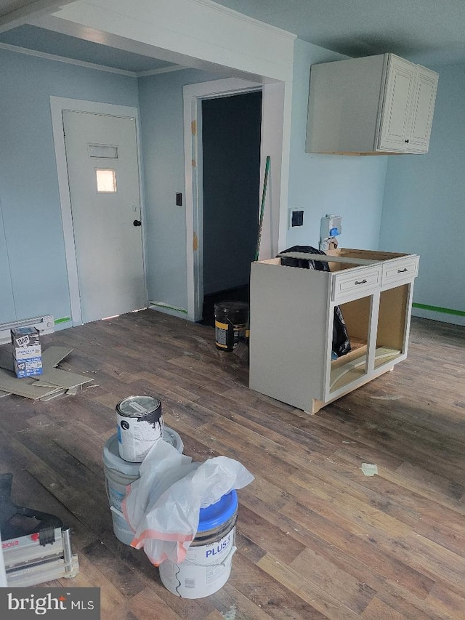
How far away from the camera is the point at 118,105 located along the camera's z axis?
4438 mm

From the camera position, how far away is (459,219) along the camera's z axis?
4426 mm

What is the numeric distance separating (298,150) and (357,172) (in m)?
1.03

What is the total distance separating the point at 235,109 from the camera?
5.38 metres

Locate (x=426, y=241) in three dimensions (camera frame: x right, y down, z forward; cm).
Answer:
(202, -71, 469)

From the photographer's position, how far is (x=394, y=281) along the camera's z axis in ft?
10.1

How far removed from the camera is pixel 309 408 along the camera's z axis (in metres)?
2.81

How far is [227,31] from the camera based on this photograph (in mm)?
2779

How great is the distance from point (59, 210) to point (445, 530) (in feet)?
12.7

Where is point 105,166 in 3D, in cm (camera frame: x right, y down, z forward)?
(-125, -142, 445)

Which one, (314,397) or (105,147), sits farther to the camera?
(105,147)

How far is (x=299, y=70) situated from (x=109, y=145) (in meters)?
2.02

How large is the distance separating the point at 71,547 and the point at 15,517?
313 millimetres

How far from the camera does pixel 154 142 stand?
4.59 metres

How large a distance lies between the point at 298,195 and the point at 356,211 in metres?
1.05

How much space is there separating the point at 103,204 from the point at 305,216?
6.74ft

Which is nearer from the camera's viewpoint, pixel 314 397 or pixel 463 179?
pixel 314 397

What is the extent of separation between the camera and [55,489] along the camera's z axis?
2.12 metres

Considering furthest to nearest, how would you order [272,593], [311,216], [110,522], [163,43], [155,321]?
[155,321]
[311,216]
[163,43]
[110,522]
[272,593]

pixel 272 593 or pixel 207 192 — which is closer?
pixel 272 593

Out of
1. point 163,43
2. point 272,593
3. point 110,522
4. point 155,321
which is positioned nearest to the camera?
point 272,593

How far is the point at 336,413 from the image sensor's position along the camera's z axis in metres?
2.83

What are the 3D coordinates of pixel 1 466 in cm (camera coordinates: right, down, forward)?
(-117, 79, 229)
